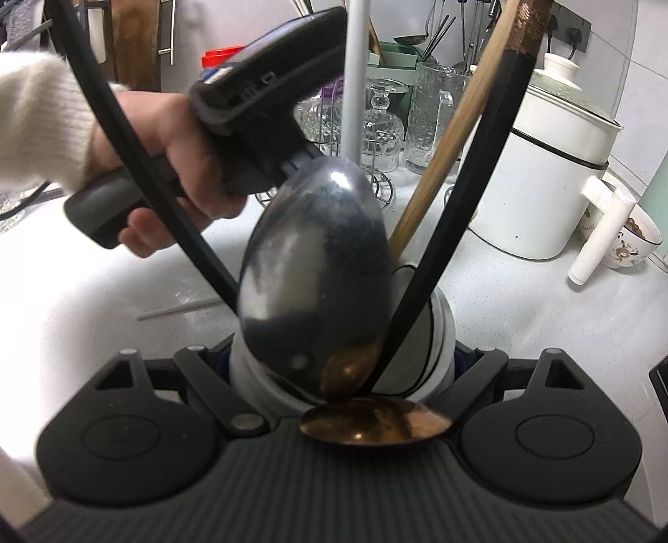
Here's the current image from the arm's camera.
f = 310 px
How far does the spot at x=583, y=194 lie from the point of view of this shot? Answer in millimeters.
~224 millimeters.

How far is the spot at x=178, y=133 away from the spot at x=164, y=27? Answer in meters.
~0.414 meters.

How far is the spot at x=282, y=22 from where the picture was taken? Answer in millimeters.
~391 millimeters.

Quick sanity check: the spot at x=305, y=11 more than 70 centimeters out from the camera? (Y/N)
N.

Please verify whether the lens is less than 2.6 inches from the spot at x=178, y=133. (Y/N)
N.

